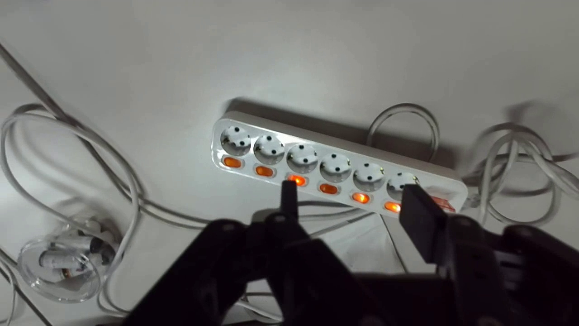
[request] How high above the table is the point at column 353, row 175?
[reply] roughly 0.041 meters
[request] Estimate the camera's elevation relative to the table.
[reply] roughly 0.411 meters
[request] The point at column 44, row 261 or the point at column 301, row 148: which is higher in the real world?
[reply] the point at column 44, row 261
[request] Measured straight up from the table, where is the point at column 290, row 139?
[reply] roughly 0.042 meters
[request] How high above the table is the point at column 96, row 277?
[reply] roughly 0.067 meters
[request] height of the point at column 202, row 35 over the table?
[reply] roughly 0.000 meters
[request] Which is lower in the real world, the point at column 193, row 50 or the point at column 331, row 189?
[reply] the point at column 193, row 50
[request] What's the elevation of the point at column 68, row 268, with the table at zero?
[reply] roughly 0.060 meters
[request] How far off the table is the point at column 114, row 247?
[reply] roughly 0.019 meters
